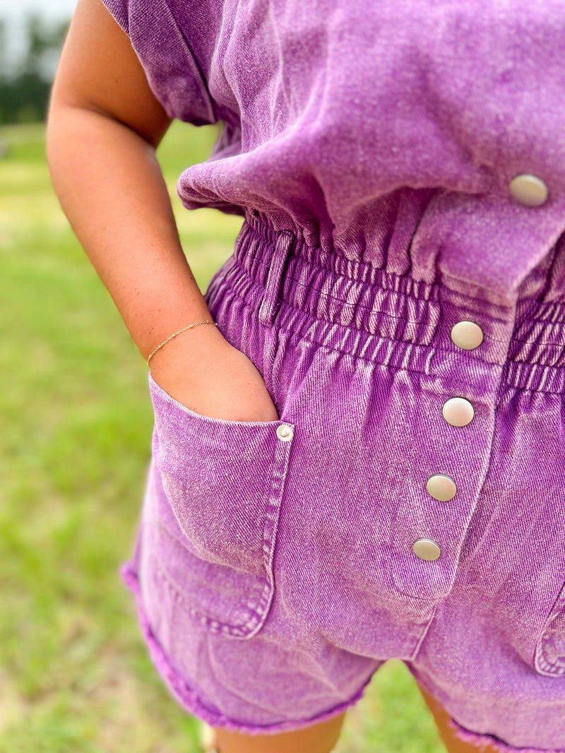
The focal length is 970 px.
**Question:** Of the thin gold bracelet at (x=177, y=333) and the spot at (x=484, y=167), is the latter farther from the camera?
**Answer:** No

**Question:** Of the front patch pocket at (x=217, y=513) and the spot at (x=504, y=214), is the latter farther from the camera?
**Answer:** No

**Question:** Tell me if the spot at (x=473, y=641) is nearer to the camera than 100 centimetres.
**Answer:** Yes

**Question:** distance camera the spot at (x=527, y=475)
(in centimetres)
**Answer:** 67.2 centimetres

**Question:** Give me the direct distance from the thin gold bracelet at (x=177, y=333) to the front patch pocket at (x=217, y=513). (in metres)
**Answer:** 0.139 metres

